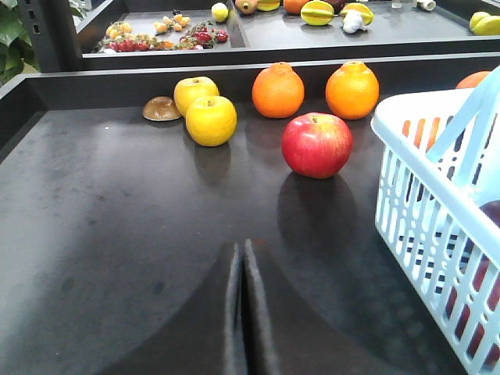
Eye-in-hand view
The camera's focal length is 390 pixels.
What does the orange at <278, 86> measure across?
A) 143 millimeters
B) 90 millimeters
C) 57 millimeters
B) 90 millimeters
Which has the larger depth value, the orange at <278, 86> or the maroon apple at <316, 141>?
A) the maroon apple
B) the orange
B) the orange
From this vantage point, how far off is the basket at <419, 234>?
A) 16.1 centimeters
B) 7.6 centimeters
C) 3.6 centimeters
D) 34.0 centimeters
D) 34.0 centimeters
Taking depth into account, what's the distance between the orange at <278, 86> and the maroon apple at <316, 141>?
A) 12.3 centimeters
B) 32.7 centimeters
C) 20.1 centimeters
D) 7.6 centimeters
C) 20.1 centimeters
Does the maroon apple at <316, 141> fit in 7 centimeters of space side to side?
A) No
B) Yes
A) No
